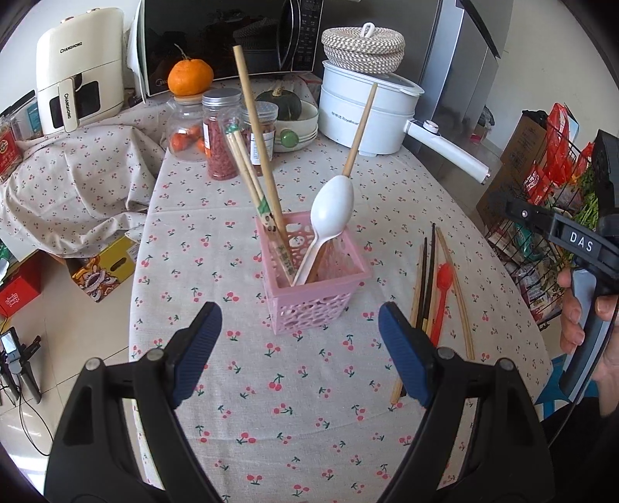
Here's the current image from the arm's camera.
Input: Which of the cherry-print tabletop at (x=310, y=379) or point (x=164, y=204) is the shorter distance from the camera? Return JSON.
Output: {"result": "cherry-print tabletop at (x=310, y=379)"}
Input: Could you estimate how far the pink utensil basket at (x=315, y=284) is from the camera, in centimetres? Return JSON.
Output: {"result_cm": 16}
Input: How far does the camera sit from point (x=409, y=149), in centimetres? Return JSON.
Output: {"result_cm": 62}
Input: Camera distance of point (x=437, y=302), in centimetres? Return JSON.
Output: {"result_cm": 27}
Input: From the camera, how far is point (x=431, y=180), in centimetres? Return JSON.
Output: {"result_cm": 47}
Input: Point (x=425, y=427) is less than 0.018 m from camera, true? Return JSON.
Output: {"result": false}
